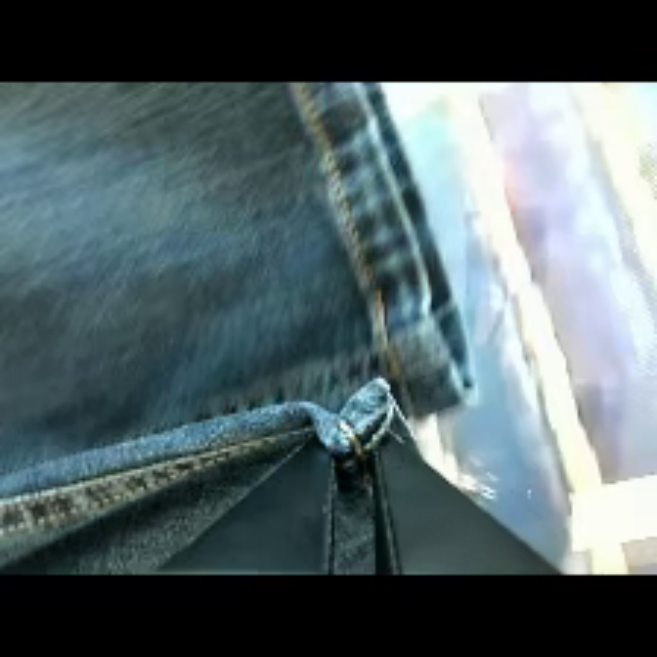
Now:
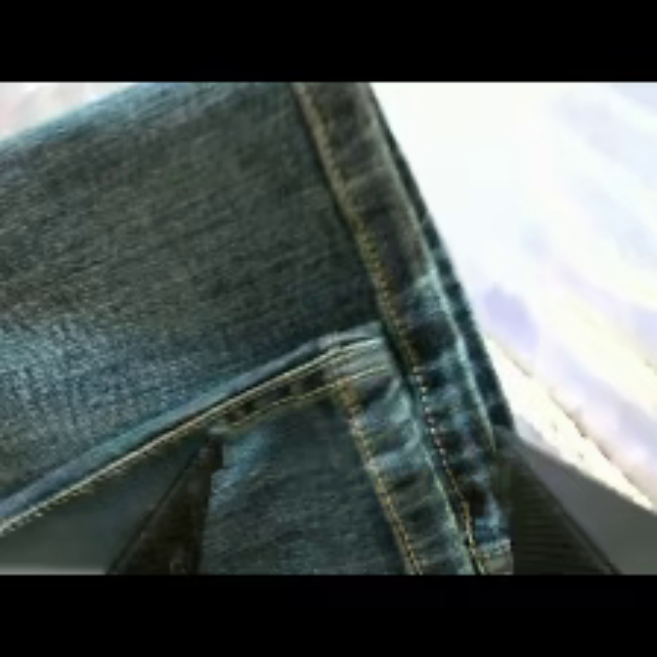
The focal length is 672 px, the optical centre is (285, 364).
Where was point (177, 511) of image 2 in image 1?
on the gripper
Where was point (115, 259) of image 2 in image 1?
out of view
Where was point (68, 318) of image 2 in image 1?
out of view
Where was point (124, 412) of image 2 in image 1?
out of view
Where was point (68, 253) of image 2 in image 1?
out of view
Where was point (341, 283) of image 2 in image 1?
out of view
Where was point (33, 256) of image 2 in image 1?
out of view
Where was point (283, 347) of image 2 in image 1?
out of view
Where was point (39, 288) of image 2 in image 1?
out of view
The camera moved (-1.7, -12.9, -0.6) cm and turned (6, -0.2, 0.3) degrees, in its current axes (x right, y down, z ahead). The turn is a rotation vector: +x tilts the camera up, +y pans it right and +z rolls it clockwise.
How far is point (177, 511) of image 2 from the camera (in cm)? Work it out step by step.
Match in image 1: it moves with the camera, so can't triangulate
Depth by eye ≈ 13.3 cm
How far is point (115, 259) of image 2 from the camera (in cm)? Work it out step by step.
Match in image 1: out of view, so can't triangulate
Depth by eye ≈ 22.2 cm
